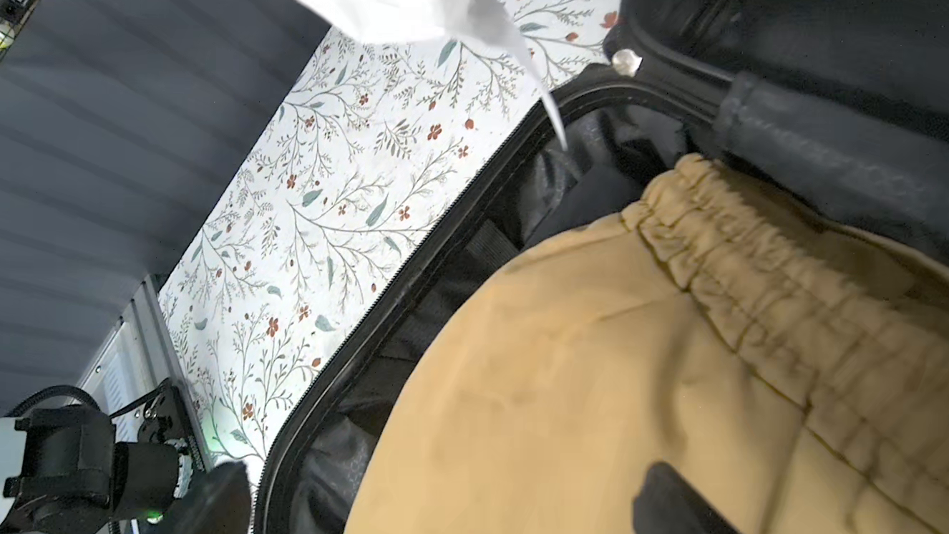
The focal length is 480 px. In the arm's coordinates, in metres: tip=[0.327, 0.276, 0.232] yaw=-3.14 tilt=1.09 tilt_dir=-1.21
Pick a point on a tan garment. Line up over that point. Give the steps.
Tan garment: at (904, 444)
Spot straight below the gripper: (597, 494)
Error right in the picture ≈ 0.087 m
Error up in the picture ≈ 0.011 m
Picture right, in the arm's axes = (cos(yaw), sin(yaw)) = (cos(-3.14), sin(-3.14)) = (-1.000, -0.002)
Picture up, in the arm's axes = (-sin(yaw), cos(yaw)) = (0.002, -1.000)
Move = error right × picture right + error up × picture up = 0.087 × (-1.000, -0.002) + 0.011 × (0.002, -1.000) = (-0.087, -0.011) m
Goal = tip + move = (0.327, 0.276) + (-0.087, -0.011) = (0.240, 0.265) m
Length of the move = √((-0.087)² + (-0.011)²) = 0.088 m
Lined up already (within 0.02 m)? 0.088 ≥ 0.02, so no
